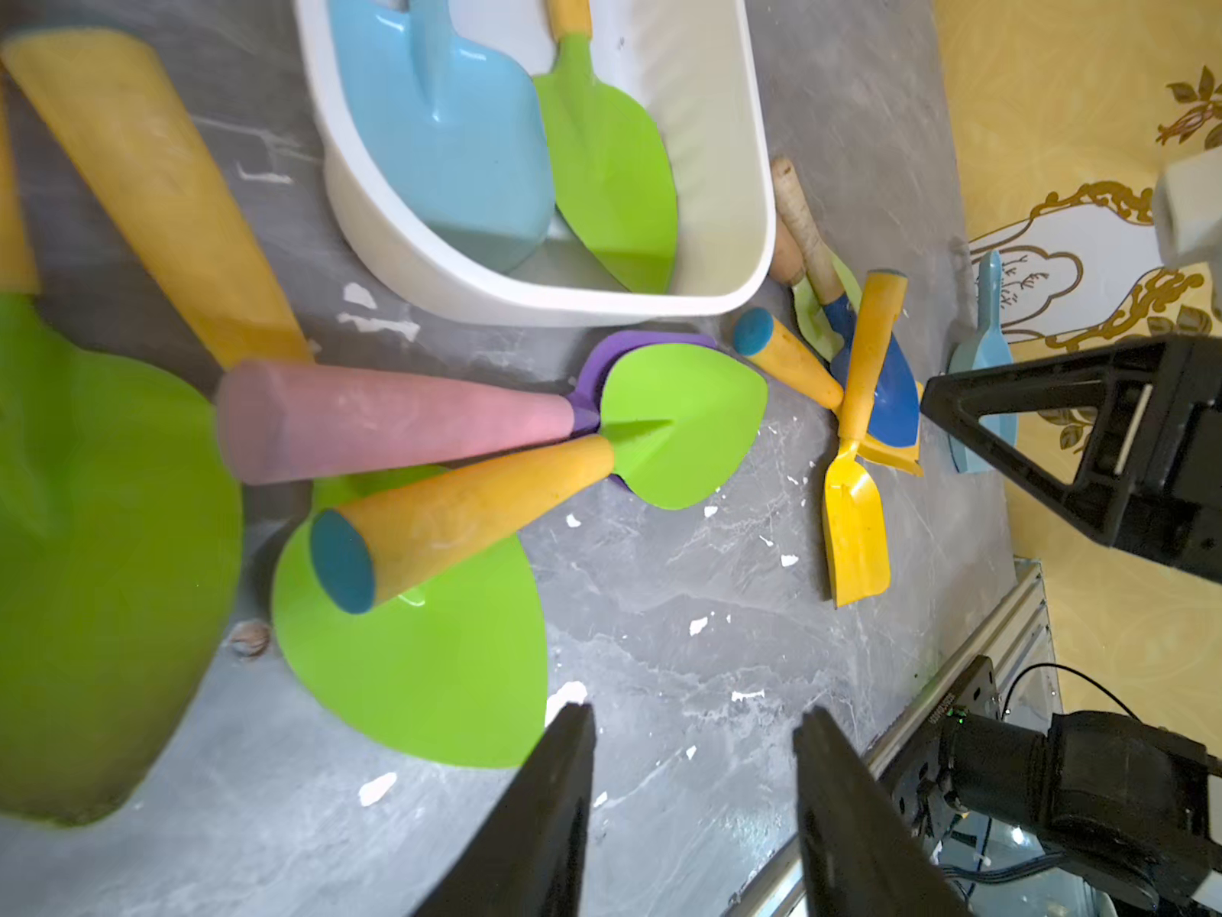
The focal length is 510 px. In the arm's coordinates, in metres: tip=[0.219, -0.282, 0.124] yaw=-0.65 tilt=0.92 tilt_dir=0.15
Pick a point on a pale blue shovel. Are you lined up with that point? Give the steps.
Pale blue shovel: at (439, 97)
Where the gripper would land if it went straight down: (467, 639)
Error right in the picture ~ -0.021 m
Error up in the picture ~ 0.181 m
Picture right, in the arm's axes = (cos(yaw), sin(yaw)) = (cos(-0.65), sin(-0.65)) = (0.796, -0.605)
Picture up, in the arm's axes = (-sin(yaw), cos(yaw)) = (0.605, 0.796)
Move = error right * picture right + error up * picture up = -0.021 * (0.796, -0.605) + 0.181 * (0.605, 0.796) = (0.093, 0.157) m
Goal = tip + move = (0.219, -0.282) + (0.093, 0.157) = (0.312, -0.125) m
Length of the move = sqrt(0.093**2 + 0.157**2) = 0.182 m
Lined up (within 0.02 m)? 0.182 >= 0.02, so no
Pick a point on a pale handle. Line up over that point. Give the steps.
Pale handle: at (790, 202)
Where the gripper would land if it went straight down: (467, 639)
Error right in the picture ~ 0.172 m
Error up in the picture ~ 0.215 m
Picture right, in the arm's axes = (cos(yaw), sin(yaw)) = (cos(-0.65), sin(-0.65)) = (0.796, -0.605)
Picture up, in the arm's axes = (-sin(yaw), cos(yaw)) = (0.605, 0.796)
Move = error right * picture right + error up * picture up = 0.172 * (0.796, -0.605) + 0.215 * (0.605, 0.796) = (0.267, 0.067) m
Goal = tip + move = (0.219, -0.282) + (0.267, 0.067) = (0.486, -0.215) m
Length of the move = sqrt(0.267**2 + 0.067**2) = 0.275 m
Lined up before moving (within 0.02 m)? 0.275 >= 0.02, so no
